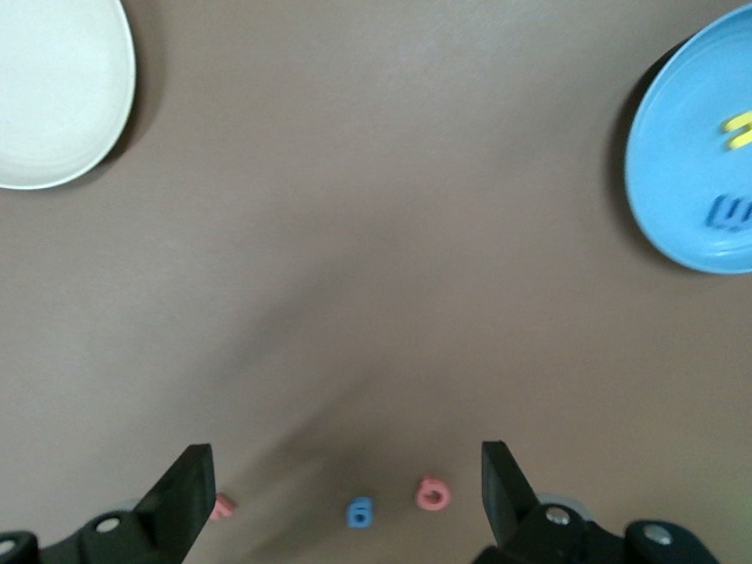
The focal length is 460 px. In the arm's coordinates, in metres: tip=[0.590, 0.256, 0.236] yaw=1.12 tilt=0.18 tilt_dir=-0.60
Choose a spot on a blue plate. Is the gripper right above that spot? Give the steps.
Blue plate: at (687, 181)
Going straight down, the gripper lands at: (370, 272)
Gap right in the image ≈ 0.259 m
Gap up in the image ≈ 0.074 m
Image right, in the arm's axes = (cos(yaw), sin(yaw)) = (cos(1.12), sin(1.12)) = (0.436, 0.900)
Image up, in the arm's axes = (-sin(yaw), cos(yaw)) = (-0.900, 0.436)
Move = gap right · image right + gap up · image up = 0.259 · (0.436, 0.900) + 0.074 · (-0.900, 0.436) = (0.046, 0.265) m
Goal = tip + move = (0.590, 0.256) + (0.046, 0.265) = (0.636, 0.521) m
Length of the move = √(0.046² + 0.265²) = 0.269 m
Lined up (within 0.02 m)? 0.269 ≥ 0.02, so no
